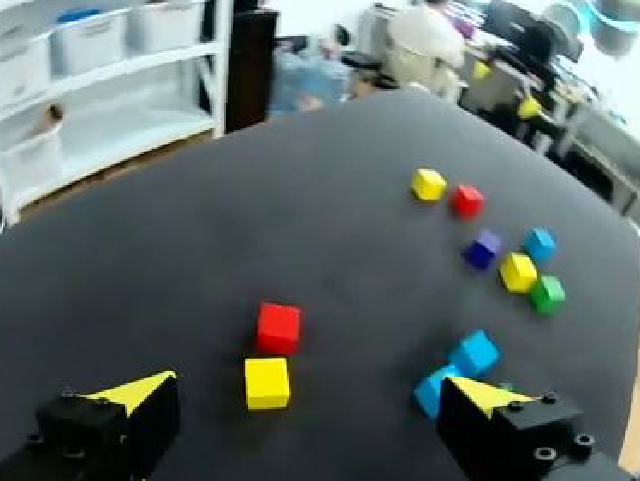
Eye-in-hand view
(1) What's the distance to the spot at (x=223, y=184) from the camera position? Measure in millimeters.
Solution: 440 mm.
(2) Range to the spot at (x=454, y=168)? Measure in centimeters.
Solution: 57.7 cm.
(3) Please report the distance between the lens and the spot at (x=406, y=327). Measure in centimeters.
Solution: 33.3 cm.
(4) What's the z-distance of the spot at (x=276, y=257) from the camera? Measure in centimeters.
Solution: 36.9 cm.
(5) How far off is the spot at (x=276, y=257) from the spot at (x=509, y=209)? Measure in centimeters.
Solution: 38.5 cm.
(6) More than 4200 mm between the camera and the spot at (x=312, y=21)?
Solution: No.
